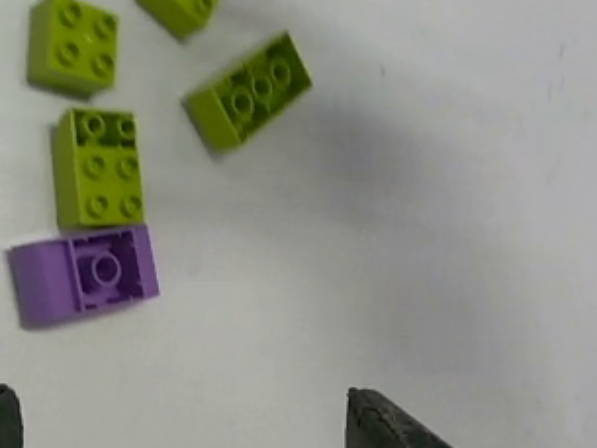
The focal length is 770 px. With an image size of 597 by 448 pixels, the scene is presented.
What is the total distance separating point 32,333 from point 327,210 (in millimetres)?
193

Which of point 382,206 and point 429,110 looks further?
point 429,110

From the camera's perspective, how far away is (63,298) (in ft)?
0.964

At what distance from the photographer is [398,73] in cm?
50.0

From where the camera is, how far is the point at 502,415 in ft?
1.813

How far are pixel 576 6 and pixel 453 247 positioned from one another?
0.932ft

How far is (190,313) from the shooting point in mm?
362

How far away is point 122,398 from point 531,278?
370mm

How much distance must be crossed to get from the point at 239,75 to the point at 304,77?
37 millimetres

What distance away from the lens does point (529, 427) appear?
1.899 feet

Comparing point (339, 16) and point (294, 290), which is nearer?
point (294, 290)

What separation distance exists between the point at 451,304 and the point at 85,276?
286mm

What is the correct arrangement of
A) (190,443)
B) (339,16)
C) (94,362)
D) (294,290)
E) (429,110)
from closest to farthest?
(94,362)
(190,443)
(294,290)
(339,16)
(429,110)

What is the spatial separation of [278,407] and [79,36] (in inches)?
8.15

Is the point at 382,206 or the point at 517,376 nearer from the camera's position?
the point at 382,206

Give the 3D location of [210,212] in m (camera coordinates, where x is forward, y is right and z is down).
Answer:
(0.378, -0.043, -0.005)

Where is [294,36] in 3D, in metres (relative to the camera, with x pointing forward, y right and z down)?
(0.435, -0.003, -0.101)

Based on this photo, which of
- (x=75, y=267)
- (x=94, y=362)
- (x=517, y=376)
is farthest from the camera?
(x=517, y=376)

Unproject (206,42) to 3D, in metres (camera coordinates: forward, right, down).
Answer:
(0.388, -0.046, -0.089)

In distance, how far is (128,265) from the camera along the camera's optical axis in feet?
1.046

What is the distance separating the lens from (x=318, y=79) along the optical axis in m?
0.445

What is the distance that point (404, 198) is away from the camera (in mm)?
492

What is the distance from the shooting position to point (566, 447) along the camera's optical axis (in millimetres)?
617
